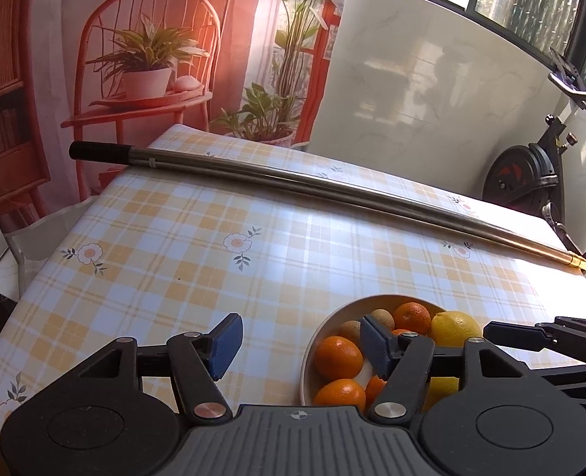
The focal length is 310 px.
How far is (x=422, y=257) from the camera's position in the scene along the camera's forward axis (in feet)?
1.250

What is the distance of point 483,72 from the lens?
1128 millimetres

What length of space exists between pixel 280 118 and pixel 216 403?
114.0cm

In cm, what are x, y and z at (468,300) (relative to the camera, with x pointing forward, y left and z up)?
(33.5, -22.1, -7.8)

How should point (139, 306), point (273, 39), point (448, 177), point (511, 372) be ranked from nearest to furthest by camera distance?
point (511, 372), point (139, 306), point (273, 39), point (448, 177)

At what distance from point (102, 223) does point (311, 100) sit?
40.06 inches

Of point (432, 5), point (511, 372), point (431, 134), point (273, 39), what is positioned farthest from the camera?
point (431, 134)

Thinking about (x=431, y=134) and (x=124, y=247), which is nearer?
(x=124, y=247)

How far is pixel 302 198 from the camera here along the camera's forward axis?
42.7 cm

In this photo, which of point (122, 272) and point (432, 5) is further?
point (432, 5)

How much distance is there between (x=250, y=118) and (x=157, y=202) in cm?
75.2

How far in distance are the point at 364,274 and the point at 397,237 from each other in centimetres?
10.0

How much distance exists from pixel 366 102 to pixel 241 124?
0.666 m

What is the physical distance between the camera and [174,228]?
1.090ft

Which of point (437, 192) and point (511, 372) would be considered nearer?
point (511, 372)

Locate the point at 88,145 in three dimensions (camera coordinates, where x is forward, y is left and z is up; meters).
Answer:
(0.398, 0.330, 0.151)

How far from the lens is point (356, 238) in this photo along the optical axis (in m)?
0.382

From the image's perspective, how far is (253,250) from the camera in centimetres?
33.3

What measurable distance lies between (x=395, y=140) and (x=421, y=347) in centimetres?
154.0

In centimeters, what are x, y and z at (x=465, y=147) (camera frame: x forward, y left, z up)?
(140.4, -92.0, 49.5)

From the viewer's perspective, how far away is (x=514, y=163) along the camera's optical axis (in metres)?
1.160

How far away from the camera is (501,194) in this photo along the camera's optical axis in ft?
4.030

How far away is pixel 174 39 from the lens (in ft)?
2.145
